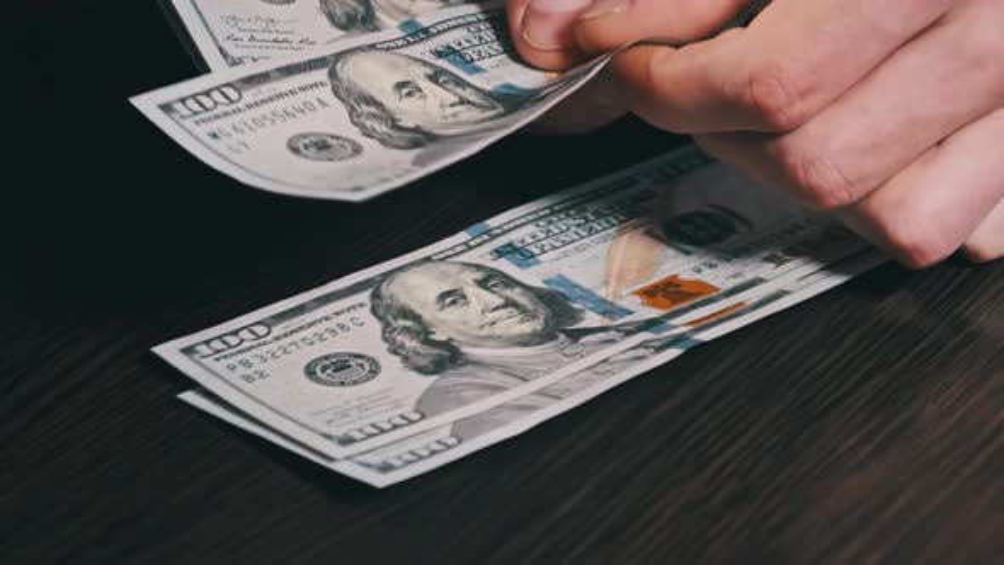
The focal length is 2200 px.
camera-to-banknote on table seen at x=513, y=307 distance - 18.1 in
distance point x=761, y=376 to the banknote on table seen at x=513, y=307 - 2.3 in
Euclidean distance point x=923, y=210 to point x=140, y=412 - 6.4 in
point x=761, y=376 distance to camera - 16.9 in
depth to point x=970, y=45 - 17.5 in
